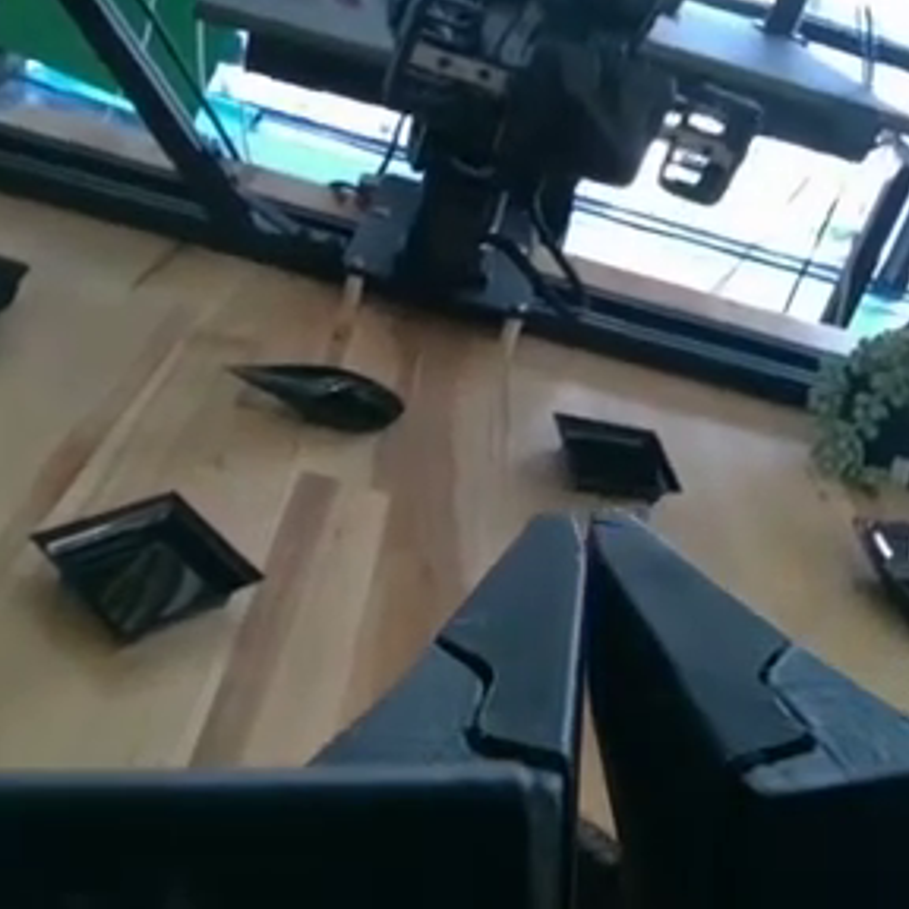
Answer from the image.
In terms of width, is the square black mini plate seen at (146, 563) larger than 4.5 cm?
yes
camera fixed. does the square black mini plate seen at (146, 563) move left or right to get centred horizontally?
right
